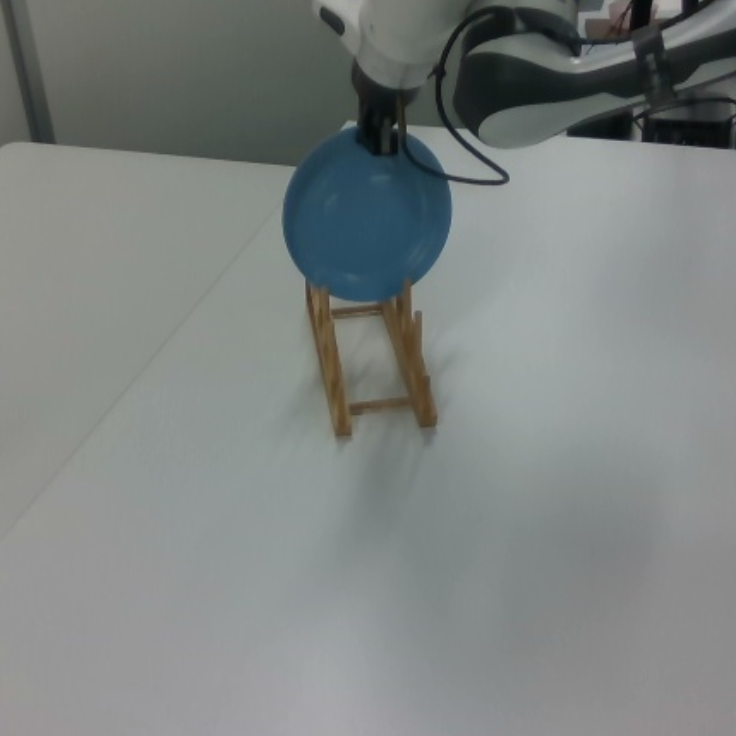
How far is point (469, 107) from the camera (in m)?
0.880
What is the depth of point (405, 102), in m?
1.039
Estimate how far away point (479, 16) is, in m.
0.882
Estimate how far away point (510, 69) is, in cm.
85.2
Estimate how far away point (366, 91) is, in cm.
103.3
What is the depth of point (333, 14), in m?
0.973
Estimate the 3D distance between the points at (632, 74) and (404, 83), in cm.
23.0
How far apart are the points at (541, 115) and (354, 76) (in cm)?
24.6
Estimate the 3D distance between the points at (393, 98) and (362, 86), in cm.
3.3
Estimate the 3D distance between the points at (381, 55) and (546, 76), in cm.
16.8
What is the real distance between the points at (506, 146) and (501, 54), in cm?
8.0
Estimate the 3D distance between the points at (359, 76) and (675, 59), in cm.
31.9
